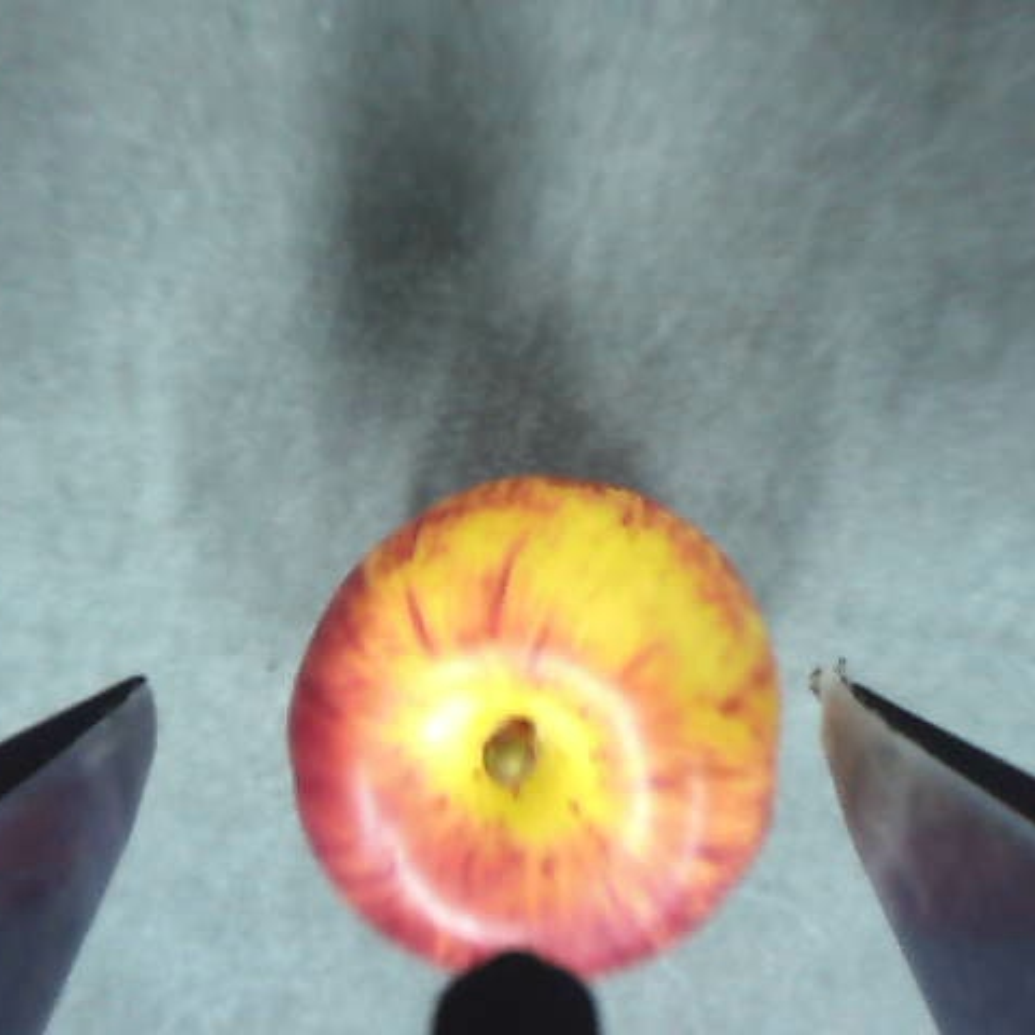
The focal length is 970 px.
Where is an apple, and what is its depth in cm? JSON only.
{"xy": [533, 727], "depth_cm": 12.5}
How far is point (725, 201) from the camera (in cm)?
17.3
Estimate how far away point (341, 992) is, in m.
0.215
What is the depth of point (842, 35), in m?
0.166
